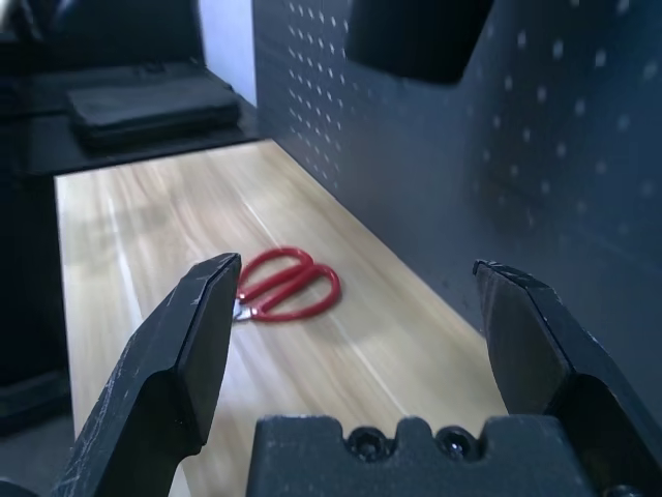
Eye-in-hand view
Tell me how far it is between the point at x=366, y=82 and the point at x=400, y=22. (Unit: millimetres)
200 millimetres
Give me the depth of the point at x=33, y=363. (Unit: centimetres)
90.8 centimetres
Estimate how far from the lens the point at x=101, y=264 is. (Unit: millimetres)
376 millimetres
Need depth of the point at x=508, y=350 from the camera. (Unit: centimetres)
10.3 centimetres
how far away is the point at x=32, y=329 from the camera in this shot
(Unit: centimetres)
86.6 centimetres
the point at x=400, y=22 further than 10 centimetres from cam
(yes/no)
Yes
